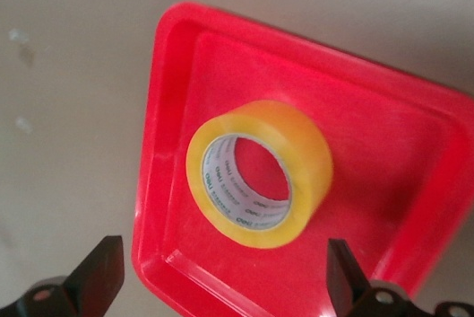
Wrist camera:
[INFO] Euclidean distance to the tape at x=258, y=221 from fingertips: 0.126 m
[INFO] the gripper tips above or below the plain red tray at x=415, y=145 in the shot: below
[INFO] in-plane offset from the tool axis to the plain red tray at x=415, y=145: right: 0.129 m; up: 0.031 m
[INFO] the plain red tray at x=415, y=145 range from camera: 0.246 m
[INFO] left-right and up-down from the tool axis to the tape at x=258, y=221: right: 0.018 m; down: 0.038 m
